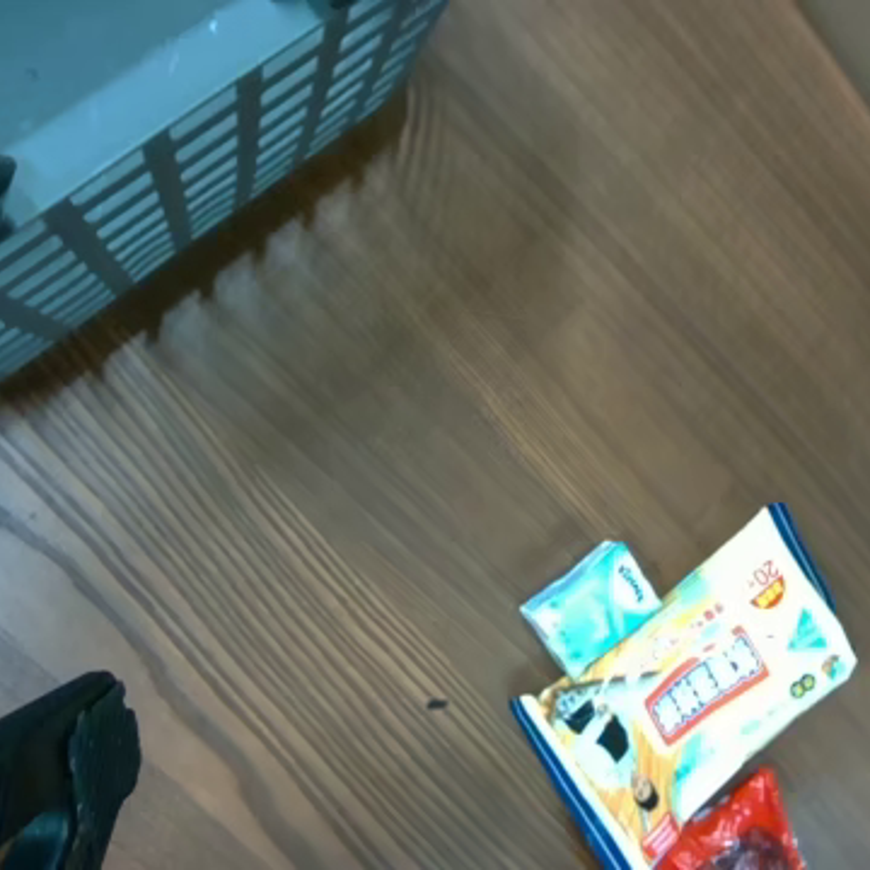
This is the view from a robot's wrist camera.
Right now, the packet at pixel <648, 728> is 16.7 inches from the gripper tips.
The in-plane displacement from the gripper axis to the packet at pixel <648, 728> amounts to 2.9 inches to the right and 12.0 inches down.
